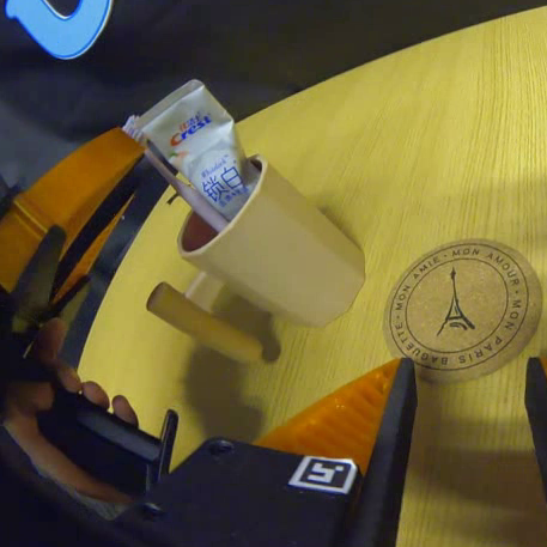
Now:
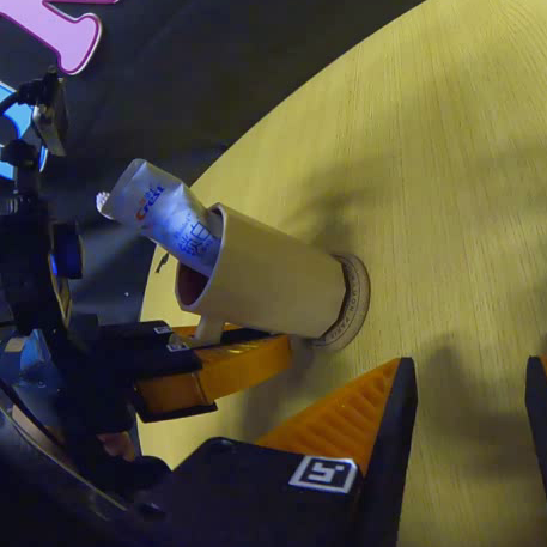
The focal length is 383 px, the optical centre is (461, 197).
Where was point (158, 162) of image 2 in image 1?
[217, 87]
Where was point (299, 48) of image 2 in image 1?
[441, 0]
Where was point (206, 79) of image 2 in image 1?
[317, 1]
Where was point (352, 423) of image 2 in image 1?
on the gripper
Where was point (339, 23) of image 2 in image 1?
out of view
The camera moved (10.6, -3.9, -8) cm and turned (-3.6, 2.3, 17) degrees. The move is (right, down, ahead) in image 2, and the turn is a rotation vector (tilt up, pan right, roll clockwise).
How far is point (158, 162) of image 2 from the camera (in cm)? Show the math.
In image 1: (217, 87)
Lens distortion: too large to triangulate
Depth by eye ~ 57.2 cm
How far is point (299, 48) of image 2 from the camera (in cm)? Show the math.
In image 1: (441, 0)
Lens distortion: too large to triangulate
Depth by eye ~ 48.0 cm
